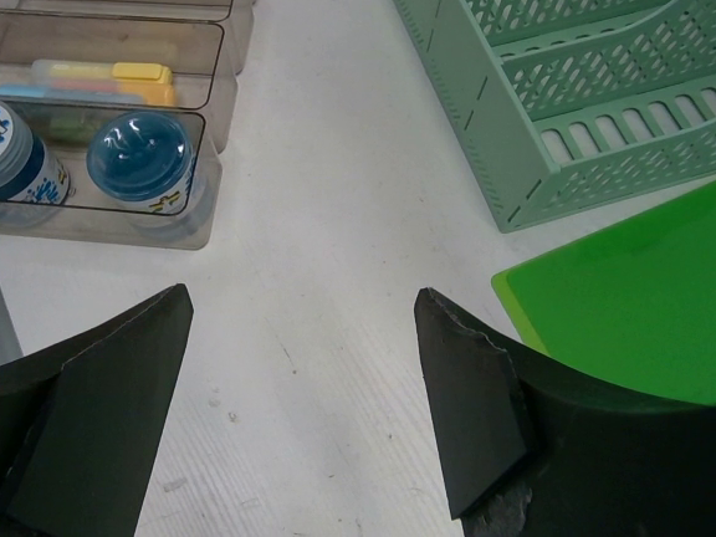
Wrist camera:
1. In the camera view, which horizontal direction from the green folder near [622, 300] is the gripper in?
left
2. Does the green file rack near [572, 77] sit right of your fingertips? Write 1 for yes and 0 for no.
1
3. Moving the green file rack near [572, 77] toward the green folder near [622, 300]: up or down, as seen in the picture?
down
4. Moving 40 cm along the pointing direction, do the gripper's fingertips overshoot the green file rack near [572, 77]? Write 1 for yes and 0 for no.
1
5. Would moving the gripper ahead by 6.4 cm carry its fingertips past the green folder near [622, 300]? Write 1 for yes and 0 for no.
0
